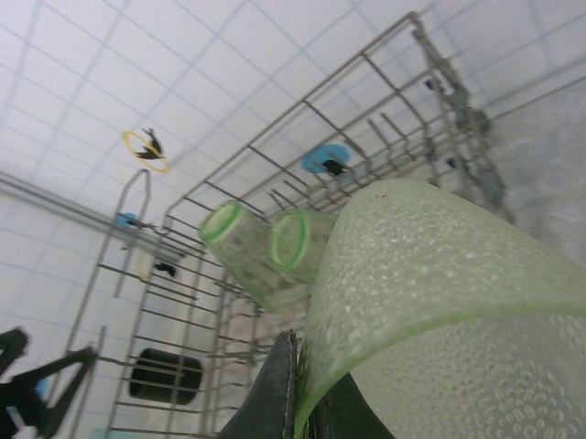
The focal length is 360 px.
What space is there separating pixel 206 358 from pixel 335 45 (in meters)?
0.551

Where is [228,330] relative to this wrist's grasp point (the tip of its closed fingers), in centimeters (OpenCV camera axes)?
(-12.2, 16.0, 53.4)

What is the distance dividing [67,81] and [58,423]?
449 millimetres

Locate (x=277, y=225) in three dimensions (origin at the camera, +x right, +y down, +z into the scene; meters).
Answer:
(-0.020, 0.006, 0.380)

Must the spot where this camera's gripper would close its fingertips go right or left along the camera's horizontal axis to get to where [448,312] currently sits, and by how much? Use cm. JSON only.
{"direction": "right", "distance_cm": 2.5}

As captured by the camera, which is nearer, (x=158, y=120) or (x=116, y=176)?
(x=158, y=120)

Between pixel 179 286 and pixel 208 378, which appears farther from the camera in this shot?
pixel 179 286

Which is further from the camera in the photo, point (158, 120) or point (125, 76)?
point (158, 120)

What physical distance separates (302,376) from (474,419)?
8.8 centimetres

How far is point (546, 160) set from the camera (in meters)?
0.353

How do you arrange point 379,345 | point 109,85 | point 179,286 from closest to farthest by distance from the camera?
point 379,345 < point 109,85 < point 179,286

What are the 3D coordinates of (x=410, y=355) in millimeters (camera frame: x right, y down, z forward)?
(44, 52, 138)

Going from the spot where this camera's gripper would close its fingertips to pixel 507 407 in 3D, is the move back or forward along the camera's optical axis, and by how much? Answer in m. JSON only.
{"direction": "forward", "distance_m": 0.026}

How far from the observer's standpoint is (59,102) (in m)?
0.555

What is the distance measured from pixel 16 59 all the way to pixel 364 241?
0.611 metres

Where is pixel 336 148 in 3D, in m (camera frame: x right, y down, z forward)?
(0.063, -0.113, 0.569)

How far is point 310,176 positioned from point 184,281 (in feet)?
1.412

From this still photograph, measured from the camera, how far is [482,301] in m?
0.063

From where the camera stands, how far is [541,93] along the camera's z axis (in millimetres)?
394

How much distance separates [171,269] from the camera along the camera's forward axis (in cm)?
97.6

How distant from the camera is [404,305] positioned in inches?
2.70

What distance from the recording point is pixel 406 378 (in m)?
0.136

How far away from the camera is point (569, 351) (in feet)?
0.368

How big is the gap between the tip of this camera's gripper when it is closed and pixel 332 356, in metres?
0.027

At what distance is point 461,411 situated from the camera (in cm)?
12.8

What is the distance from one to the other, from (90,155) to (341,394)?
735mm

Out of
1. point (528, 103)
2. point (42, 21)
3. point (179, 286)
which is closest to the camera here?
point (528, 103)
